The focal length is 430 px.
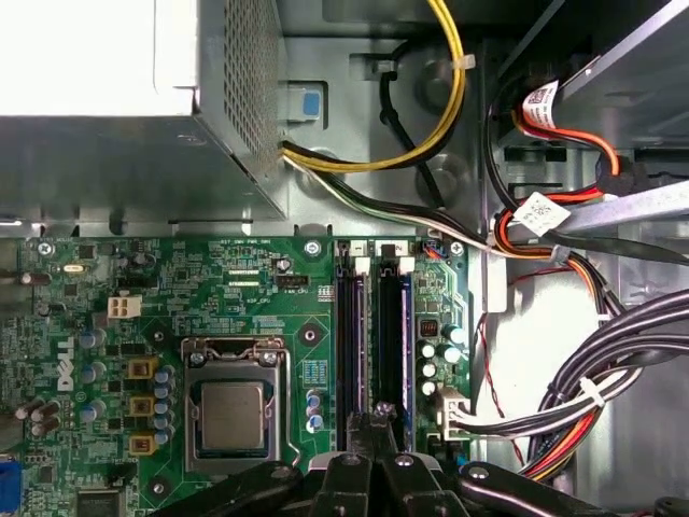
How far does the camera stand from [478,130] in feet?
0.747

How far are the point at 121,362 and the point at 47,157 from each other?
14.0cm

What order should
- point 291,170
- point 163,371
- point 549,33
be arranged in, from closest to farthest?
point 549,33 < point 163,371 < point 291,170

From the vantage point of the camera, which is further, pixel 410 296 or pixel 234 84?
pixel 410 296

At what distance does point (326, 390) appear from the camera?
0.701 ft

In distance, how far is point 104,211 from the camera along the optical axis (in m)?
0.187

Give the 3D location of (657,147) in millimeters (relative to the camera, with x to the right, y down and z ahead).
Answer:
(166, -62, 223)

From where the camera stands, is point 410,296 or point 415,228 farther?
point 415,228

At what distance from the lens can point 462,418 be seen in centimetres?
18.7

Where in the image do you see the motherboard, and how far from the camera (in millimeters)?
(107,280), 211 millimeters

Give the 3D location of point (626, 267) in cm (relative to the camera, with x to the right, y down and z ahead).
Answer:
(11.8, 0.1, 17.6)

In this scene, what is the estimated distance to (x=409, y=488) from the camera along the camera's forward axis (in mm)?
88

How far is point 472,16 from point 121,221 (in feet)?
0.666

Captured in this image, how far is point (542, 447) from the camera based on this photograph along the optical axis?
171 mm

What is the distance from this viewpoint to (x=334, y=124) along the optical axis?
0.228 meters

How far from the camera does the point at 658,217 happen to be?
0.106m

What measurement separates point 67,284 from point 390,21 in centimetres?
20.9

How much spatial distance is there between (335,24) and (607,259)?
17.3 cm
